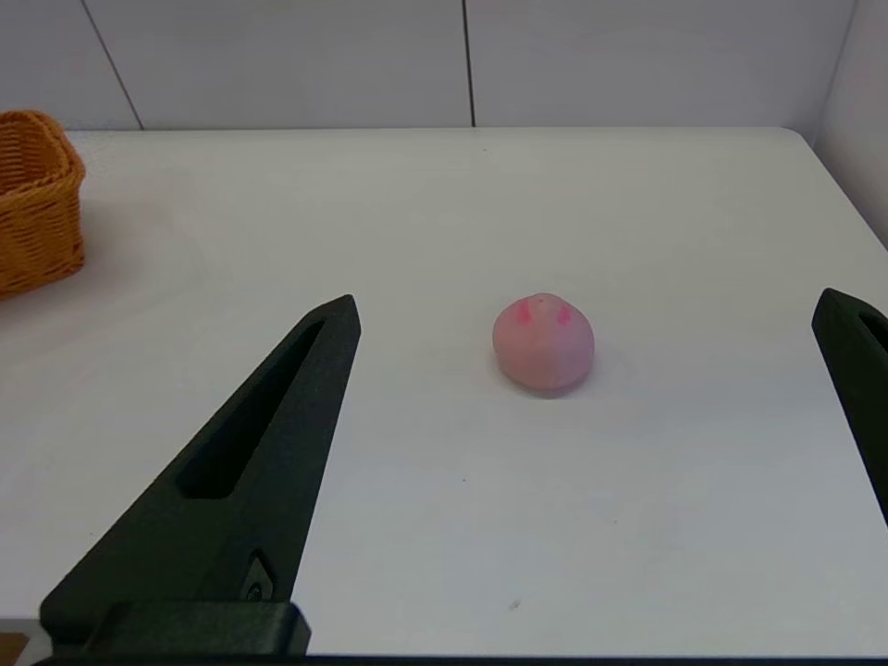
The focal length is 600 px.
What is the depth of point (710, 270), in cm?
45.8
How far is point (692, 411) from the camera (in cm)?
35.0
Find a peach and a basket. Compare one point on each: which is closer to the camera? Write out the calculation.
Peach: pixel (542, 339), depth ≈ 33.4 cm
Basket: pixel (3, 203), depth ≈ 41.0 cm
Depths: 33.4 < 41.0
Closer to the camera: peach
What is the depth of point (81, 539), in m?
0.296
